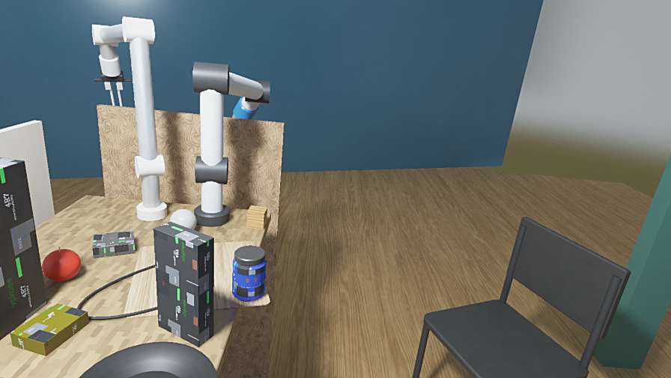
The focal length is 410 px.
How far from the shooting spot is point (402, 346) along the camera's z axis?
2096 millimetres

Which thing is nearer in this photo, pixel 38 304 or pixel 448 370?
pixel 38 304

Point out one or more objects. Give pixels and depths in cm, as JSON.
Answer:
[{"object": "box", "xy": [113, 244], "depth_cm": 94.4}, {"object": "cube", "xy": [256, 217], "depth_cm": 114.6}]

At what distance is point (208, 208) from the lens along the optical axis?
1.14 m

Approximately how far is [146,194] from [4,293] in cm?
47.2

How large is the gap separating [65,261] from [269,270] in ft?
2.47

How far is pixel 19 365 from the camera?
0.63m

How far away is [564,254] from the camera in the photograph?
146.4 centimetres

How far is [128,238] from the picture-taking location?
3.195ft

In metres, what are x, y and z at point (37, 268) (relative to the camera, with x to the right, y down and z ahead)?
(-0.534, 0.143, 0.735)

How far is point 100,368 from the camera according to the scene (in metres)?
0.62

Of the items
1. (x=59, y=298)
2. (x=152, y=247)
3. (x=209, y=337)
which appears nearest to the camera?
(x=209, y=337)

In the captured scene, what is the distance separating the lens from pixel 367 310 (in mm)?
2343

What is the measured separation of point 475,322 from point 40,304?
140.4 centimetres

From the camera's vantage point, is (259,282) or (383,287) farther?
(383,287)

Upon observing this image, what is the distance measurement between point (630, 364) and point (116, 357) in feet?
8.03

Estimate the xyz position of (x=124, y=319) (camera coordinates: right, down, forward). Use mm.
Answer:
(-388, 240, 752)

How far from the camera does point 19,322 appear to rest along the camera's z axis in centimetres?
71.0
